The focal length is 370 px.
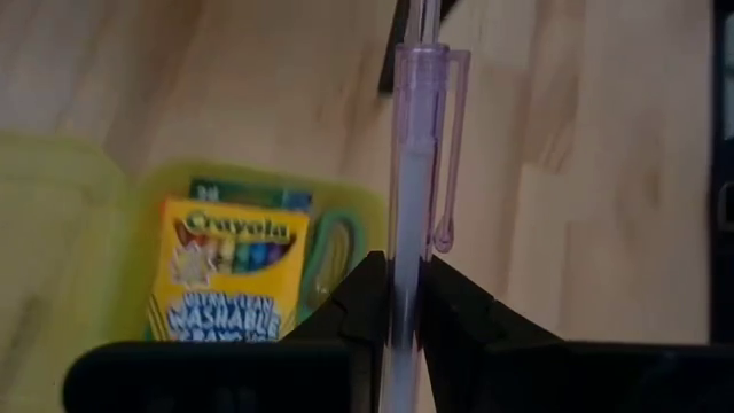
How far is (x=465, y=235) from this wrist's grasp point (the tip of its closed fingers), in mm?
168

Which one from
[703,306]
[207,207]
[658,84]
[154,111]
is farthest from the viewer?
[658,84]

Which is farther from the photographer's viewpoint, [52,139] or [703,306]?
[703,306]

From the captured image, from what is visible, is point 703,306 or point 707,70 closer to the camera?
point 703,306

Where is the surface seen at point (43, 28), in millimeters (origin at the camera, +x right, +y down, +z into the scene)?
(-193, -108, 218)

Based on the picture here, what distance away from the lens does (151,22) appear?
0.770 feet

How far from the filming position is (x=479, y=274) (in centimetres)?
26.5

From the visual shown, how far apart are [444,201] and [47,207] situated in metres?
0.240

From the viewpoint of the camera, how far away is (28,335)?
0.190 meters

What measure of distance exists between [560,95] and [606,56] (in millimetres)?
71

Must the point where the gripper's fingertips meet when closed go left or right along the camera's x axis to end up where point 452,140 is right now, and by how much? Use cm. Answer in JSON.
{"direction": "right", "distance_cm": 5.2}

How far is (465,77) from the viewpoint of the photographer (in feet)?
0.948

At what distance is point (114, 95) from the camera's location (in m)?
0.222

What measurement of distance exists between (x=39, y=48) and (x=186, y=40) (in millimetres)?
80

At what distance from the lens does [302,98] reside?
252mm

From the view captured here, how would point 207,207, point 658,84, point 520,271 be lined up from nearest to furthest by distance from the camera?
point 207,207, point 520,271, point 658,84

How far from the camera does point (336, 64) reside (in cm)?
26.3

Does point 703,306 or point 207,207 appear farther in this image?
point 703,306

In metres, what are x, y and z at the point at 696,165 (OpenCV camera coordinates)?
(0.302, -0.041, 0.339)

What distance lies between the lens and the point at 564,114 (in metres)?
0.309

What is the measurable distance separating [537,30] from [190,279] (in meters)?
0.328

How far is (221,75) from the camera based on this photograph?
241mm

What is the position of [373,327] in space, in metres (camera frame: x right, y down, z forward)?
(0.001, 0.021, 0.065)

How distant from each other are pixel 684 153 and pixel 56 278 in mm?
487

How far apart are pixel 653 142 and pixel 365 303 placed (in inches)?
14.62

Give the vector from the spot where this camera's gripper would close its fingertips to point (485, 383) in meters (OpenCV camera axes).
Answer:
(0.008, 0.008, -0.052)

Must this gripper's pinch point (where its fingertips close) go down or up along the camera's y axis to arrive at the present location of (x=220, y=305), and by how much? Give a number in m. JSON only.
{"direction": "down", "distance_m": 0.029}
